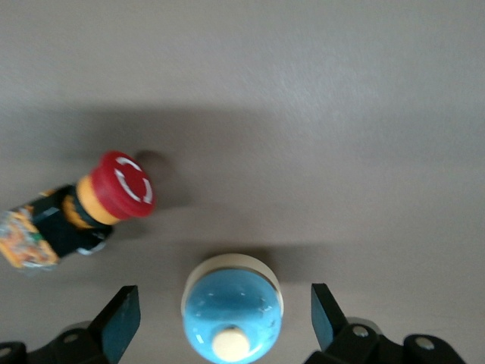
<question>If the robot must leave behind whichever item appears nearer the bottom of the photo, which of the blue bell @ <231, 309> or the red-capped push button @ <84, 208> does it take?
1: the red-capped push button
2: the blue bell</question>
<answer>1</answer>
<question>Viewed upside down, would the red-capped push button @ <84, 208> look higher in the photo than the blue bell @ <231, 309>?
1: no
2: yes</question>
<answer>1</answer>
<question>Would a rule saying the gripper must be to the right of the red-capped push button @ <84, 208>, in the camera's view, be satisfied?
1: yes
2: no</question>
<answer>1</answer>
<question>Which direction, left or right, do you sweep the red-capped push button @ <84, 208> to get it farther from the gripper, as the camera sees it?
1: right
2: left</question>
<answer>2</answer>
